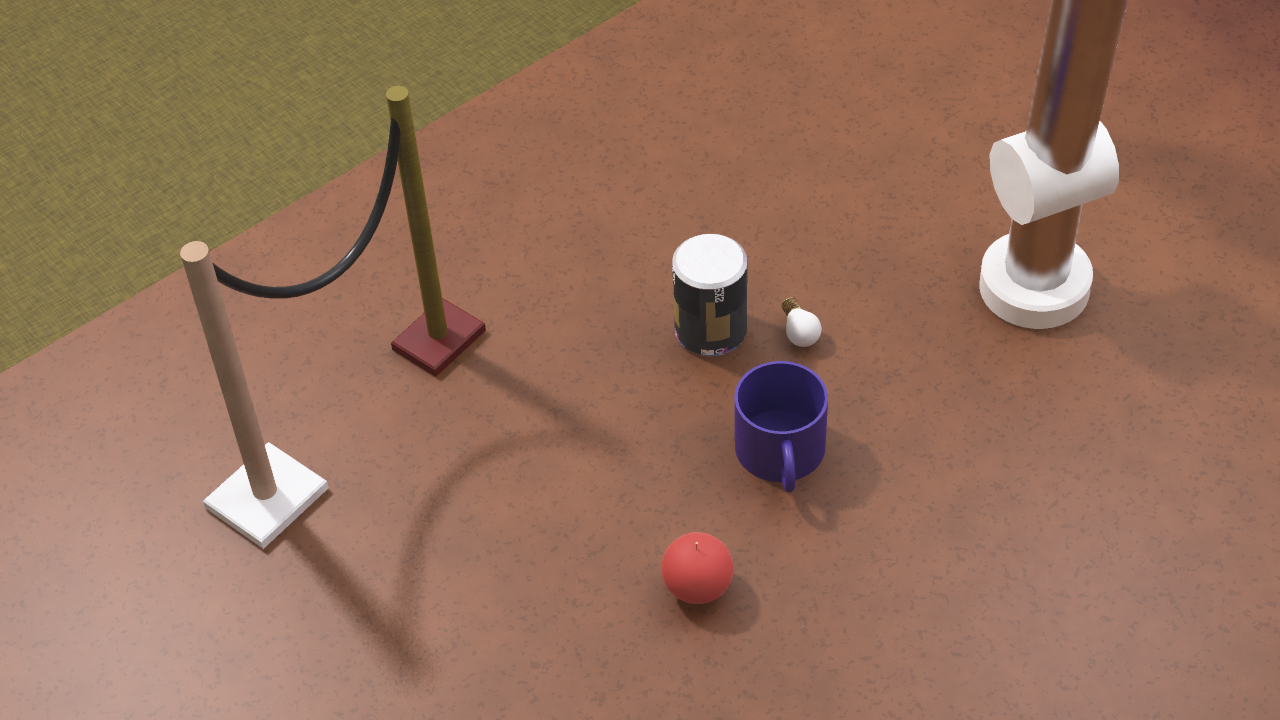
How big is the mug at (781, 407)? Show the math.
Physical span: about 11.7 cm
Edges: (781, 361), (781, 481)
Span in pixels = 481 - 361 = 120 px
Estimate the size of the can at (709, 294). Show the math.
Physical span: about 12.4 cm
Edges: (709, 234), (709, 355)
Span in pixels = 355 - 234 = 121 px
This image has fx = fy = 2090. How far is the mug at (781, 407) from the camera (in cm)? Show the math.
Depth = focal length * physical span / span in pixels = 2090 * 11.7 / 120 = 203.8 cm
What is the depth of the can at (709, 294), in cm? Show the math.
Depth = focal length * physical span / span in pixels = 2090 * 12.4 / 121 = 214.2 cm
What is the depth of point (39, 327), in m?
3.152
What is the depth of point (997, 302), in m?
2.125
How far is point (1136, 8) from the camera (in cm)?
243.6
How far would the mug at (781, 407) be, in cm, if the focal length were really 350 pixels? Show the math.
Depth = focal length * physical span / span in pixels = 350 * 11.7 / 120 = 34.1 cm
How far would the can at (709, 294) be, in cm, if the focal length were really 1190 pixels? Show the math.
Depth = focal length * physical span / span in pixels = 1190 * 12.4 / 121 = 122.0 cm
